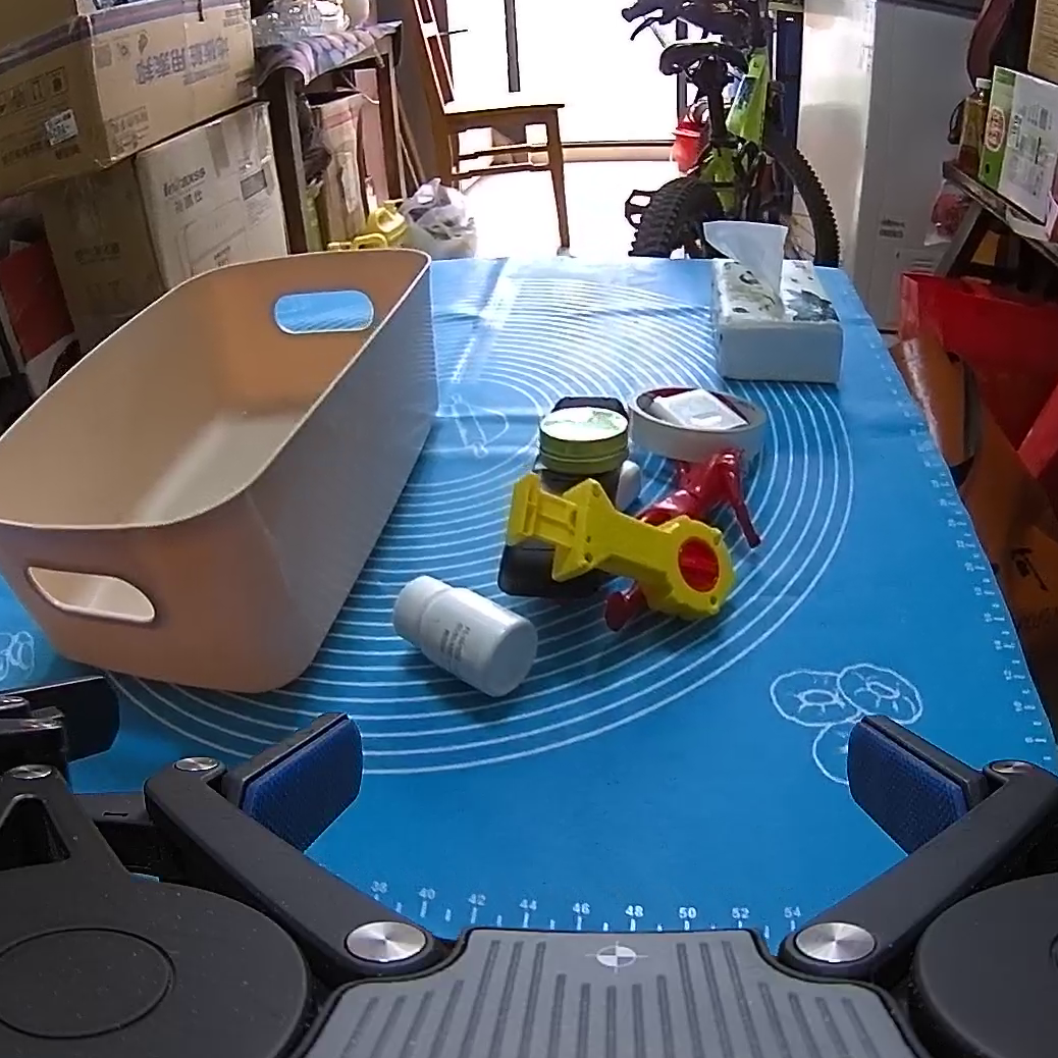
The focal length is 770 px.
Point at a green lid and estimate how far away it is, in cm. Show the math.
Position in the image: (582, 440)
Opposite edges: (539, 440), (628, 440)
Size in pixels = 628 - 539 = 89 px
Physical size ≈ 4.7 cm
Distance from the camera = focal length · physical size / size in pixels = 770 · 4.7 / 89 = 40.7 cm
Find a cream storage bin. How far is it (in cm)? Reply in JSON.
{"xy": [187, 573], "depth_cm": 27.0}
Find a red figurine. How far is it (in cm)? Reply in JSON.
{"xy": [707, 486], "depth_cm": 41.1}
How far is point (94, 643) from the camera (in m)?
0.316
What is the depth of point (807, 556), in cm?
40.8
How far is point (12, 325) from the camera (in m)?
0.924
